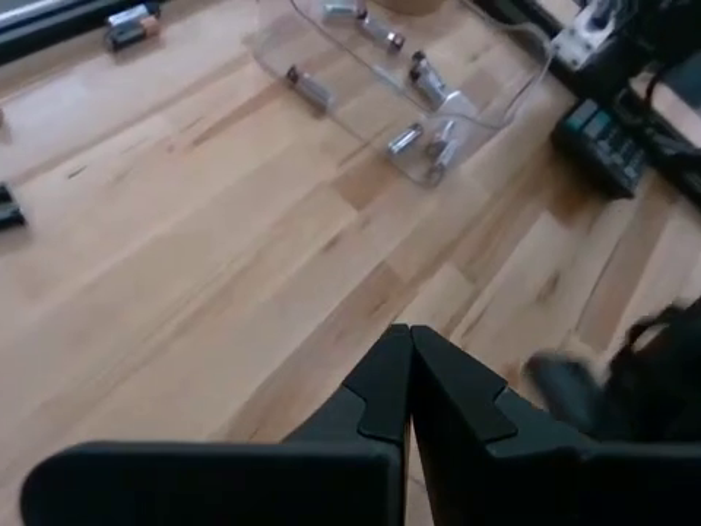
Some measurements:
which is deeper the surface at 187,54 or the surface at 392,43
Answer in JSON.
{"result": "surface at 392,43"}
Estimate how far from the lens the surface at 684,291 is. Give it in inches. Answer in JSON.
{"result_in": 20.7}
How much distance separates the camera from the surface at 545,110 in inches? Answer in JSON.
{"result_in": 22.7}
